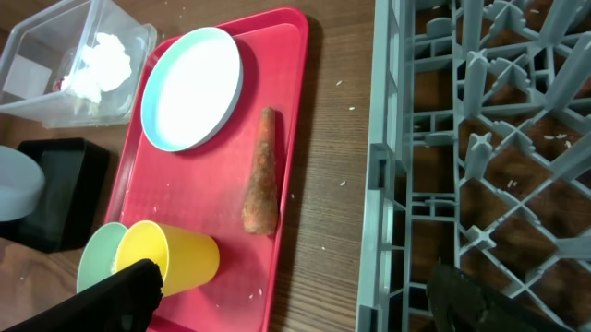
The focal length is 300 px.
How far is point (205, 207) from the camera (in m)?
0.369
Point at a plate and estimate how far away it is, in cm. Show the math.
Location: (194, 86)
Endpoints: (163, 149), (222, 31)
Span in pixels = sqrt((222 - 163)^2 + (149 - 31)^2) = 132 px
Physical span ≈ 18.3 cm
Distance from the camera = focal length * physical span / span in pixels = 300 * 18.3 / 132 = 41.6 cm
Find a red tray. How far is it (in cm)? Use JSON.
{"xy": [179, 189], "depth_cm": 39.8}
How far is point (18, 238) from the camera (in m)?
0.563
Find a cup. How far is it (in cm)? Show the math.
Location: (183, 250)
Endpoints: (119, 247), (214, 273)
Span in pixels = sqrt((214 - 119)^2 + (273 - 247)^2) = 98 px
Physical span ≈ 10.0 cm
Distance from the camera = focal length * physical span / span in pixels = 300 * 10.0 / 98 = 30.6 cm
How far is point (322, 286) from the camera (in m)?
0.280
